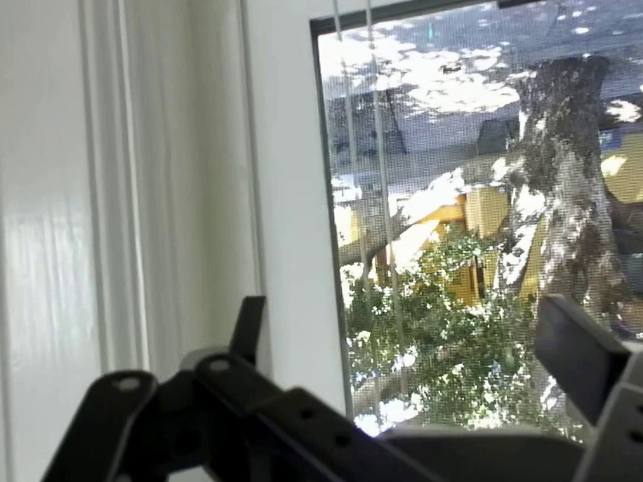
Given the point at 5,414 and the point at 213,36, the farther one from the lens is the point at 213,36.
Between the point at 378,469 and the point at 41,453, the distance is 19 centimetres.
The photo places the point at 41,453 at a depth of 21 centimetres.
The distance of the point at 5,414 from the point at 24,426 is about 1 centimetre.
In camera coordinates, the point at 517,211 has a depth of 24 centimetres.
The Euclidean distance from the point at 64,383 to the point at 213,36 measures 17 centimetres.
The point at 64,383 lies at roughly 21 centimetres from the camera.
